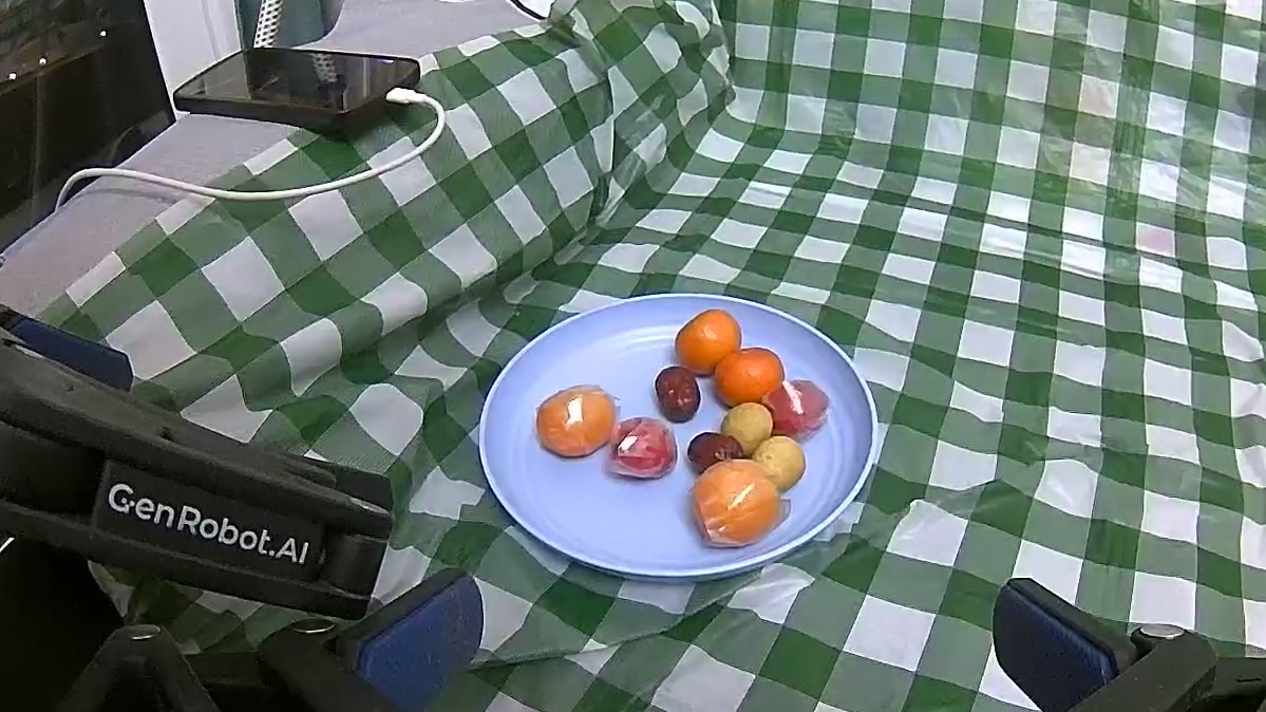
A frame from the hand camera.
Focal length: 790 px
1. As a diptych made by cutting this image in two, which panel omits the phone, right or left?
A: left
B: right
B
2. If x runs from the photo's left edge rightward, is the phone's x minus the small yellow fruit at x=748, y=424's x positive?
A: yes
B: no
B
